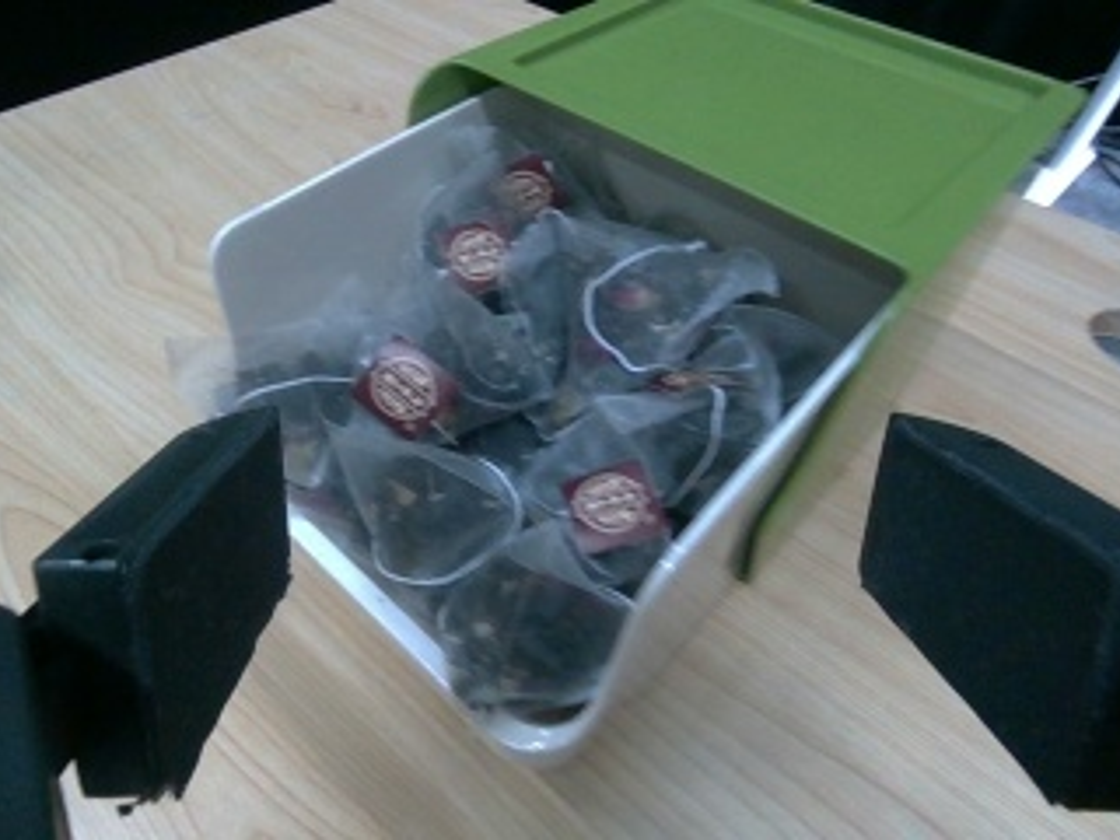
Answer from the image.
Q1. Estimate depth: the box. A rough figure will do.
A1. around 201 millimetres

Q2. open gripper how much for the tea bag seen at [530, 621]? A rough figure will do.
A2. around 37 millimetres

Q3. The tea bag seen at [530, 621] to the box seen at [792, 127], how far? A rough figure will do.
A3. around 145 millimetres

